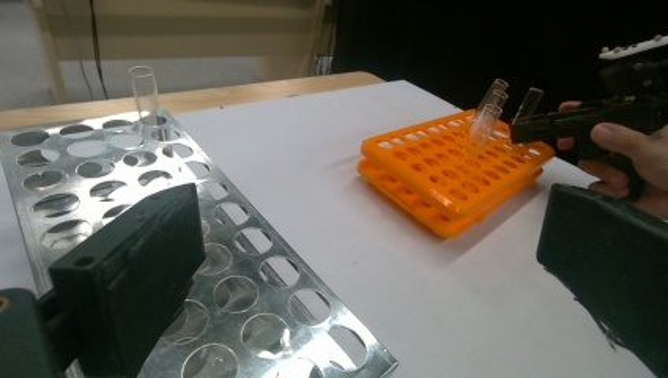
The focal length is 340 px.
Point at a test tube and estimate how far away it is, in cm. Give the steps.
Position in the image: (145, 87)
Edge pixels: (141, 67), (151, 125)
Apparent size = sqrt((151 - 141)**2 + (125 - 67)**2) = 59 px
Actual size ~ 4.0 cm
Depth = focal length * actual size / apparent size = 340 * 4.0 / 59 = 23.1 cm
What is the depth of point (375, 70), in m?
1.52
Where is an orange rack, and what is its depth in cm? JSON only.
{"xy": [446, 185], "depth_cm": 30.7}
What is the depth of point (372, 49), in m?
1.47
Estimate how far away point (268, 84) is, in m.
0.59
